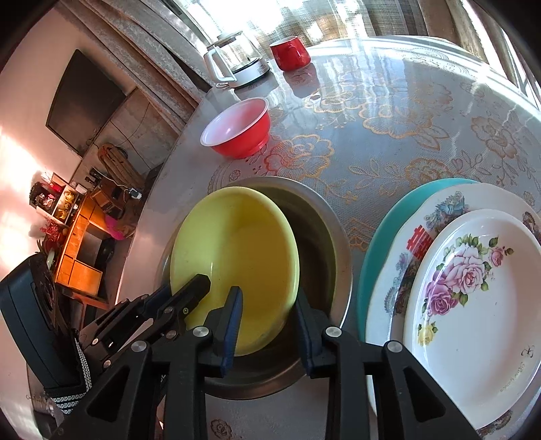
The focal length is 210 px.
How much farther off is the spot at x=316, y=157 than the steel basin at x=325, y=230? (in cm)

The depth of the spot at x=316, y=157 minus the depth of the steel basin at x=325, y=230 comes out to 10.1cm.

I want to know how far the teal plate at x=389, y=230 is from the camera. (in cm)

The depth at the teal plate at x=389, y=230 is 14.0cm.

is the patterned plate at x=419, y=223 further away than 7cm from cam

yes

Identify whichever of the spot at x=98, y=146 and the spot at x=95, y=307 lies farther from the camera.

Of the spot at x=98, y=146 and the spot at x=95, y=307, the more remote from the camera is the spot at x=95, y=307.

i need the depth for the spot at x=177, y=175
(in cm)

The spot at x=177, y=175 has a depth from the camera of 38.3cm.

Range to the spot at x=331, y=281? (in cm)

The distance from the camera to the spot at x=331, y=281 comes out to 11.7cm.

